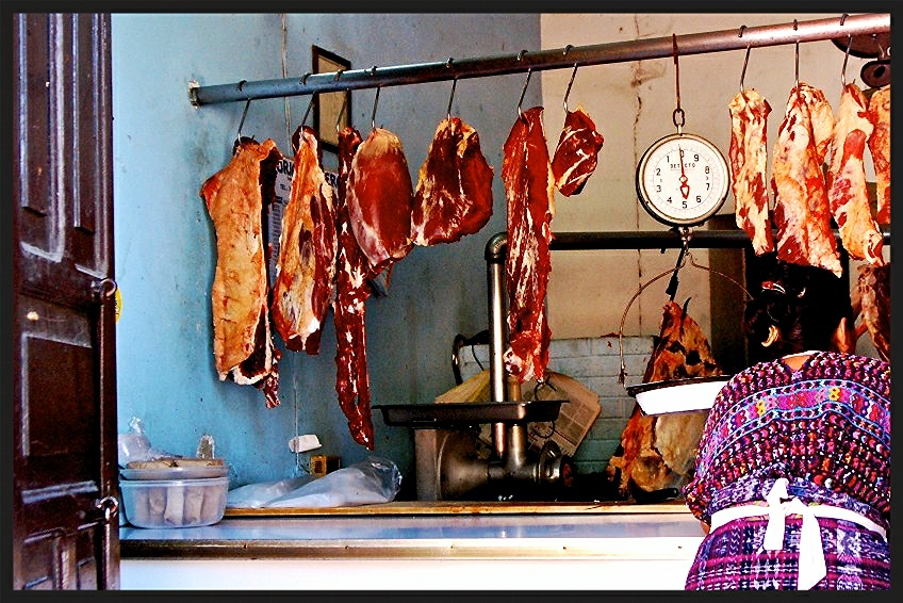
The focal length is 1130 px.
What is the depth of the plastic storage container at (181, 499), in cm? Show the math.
Edges: (122, 505), (226, 502)
Real size ≈ 32.4 cm
Size in the image = √((226 - 122)² + (505 - 502)²) = 104 px
Depth = focal length · real size / size in the image = 1130 · 32.4 / 104 = 352.0 cm
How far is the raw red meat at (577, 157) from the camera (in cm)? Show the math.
Edges: (588, 114), (564, 196)
Real size ≈ 31.2 cm
Size in the image = √((588 - 564)² + (196 - 114)²) = 85 px
Depth = focal length · real size / size in the image = 1130 · 31.2 / 85 = 414.8 cm
